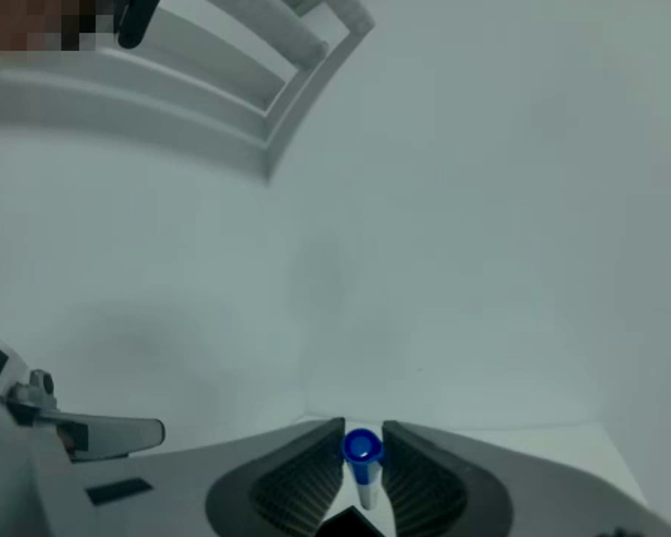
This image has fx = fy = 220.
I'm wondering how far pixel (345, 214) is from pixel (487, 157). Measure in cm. 36.0cm
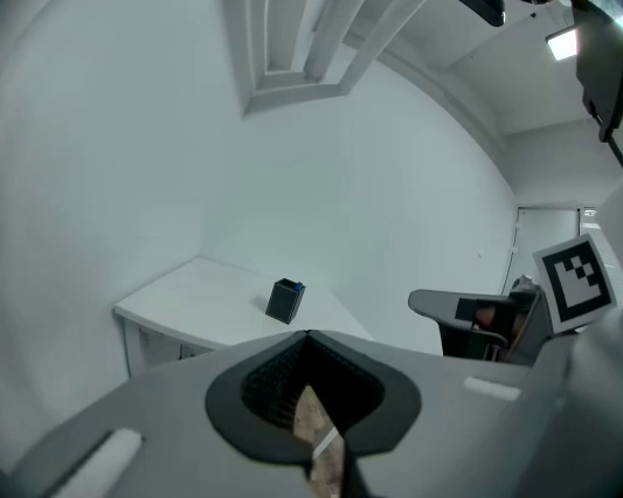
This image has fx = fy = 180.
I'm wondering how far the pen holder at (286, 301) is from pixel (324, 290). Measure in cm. 52.0cm
